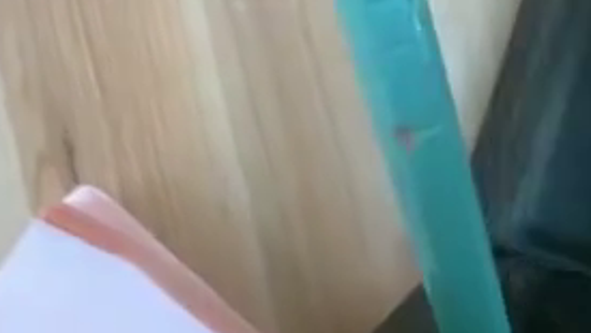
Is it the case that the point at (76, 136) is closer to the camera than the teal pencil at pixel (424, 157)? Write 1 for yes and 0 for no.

0

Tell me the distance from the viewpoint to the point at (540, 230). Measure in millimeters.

The point at (540, 230) sits about 143 mm away.

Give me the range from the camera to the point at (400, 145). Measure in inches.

That's 2.5 in.

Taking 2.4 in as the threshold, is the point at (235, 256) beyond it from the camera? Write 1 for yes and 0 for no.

1

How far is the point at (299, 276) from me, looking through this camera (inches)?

Approximately 5.9 in.

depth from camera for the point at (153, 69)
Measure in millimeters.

That's 157 mm.

